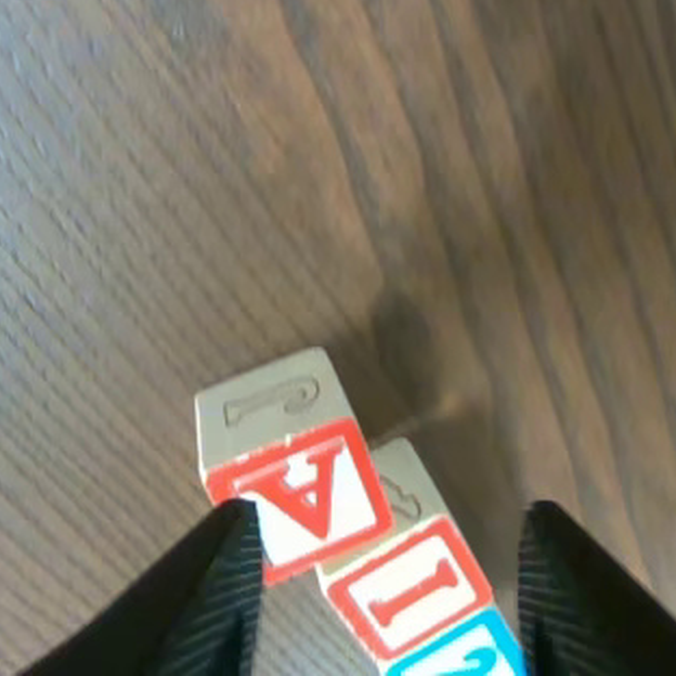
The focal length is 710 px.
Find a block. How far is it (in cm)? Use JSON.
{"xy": [280, 445], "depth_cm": 12.9}
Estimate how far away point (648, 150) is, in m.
0.16
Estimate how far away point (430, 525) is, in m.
0.14
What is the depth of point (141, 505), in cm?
15.8
